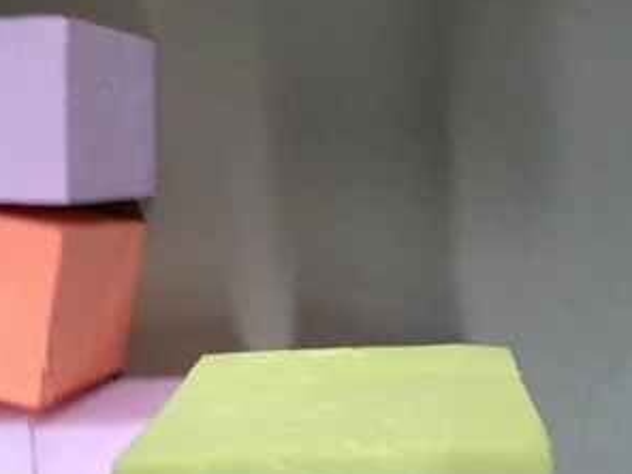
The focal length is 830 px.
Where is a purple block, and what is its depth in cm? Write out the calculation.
Position in the image: (30, 109)
Edge pixels: (27, 18), (27, 201)
Span in pixels = 201 - 18 = 183 px
Actual span ≈ 5.8 cm
Distance = focal length · actual span / span in pixels = 830 · 5.8 / 183 = 26.3 cm
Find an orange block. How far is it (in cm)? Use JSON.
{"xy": [11, 297], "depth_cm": 26.2}
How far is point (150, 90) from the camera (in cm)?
31.7
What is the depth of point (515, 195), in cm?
30.4
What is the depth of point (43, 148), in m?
0.259
